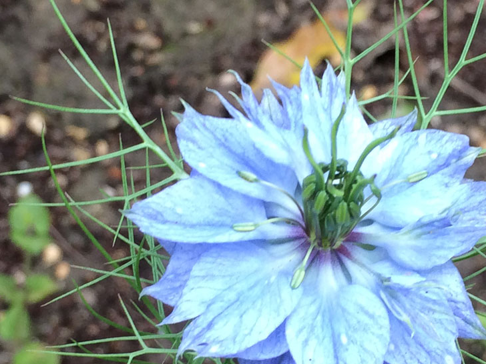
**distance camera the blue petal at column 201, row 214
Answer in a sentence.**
Its depth is about 0.108 m.

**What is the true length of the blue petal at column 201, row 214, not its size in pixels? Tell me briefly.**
About 0.018 m, I think.

